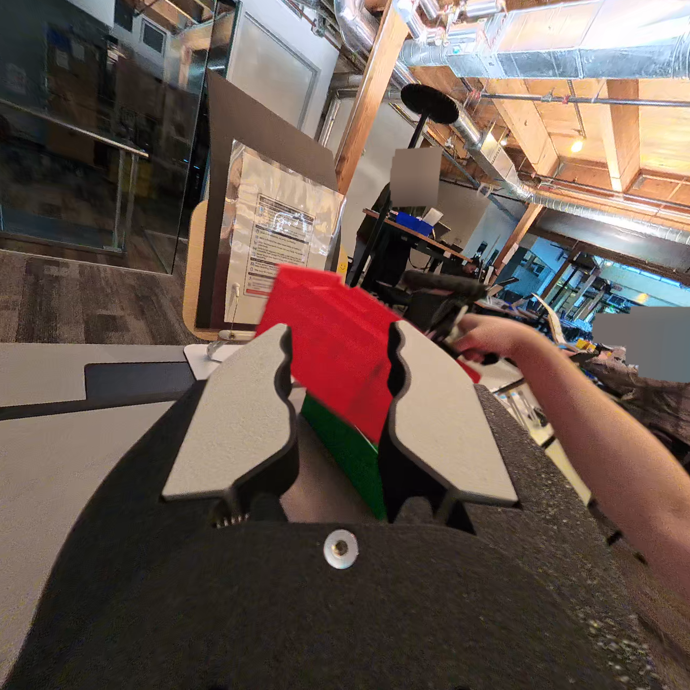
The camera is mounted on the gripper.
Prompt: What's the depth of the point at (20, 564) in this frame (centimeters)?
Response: approximately 27.7 centimeters

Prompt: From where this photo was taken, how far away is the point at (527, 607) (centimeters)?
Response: approximately 4.3 centimeters

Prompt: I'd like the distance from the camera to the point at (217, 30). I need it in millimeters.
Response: approximately 2923 millimeters

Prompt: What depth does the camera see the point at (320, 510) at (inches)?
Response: approximately 17.8 inches

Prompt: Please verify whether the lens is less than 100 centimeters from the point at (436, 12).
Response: nope

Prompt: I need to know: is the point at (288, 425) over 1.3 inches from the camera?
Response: yep

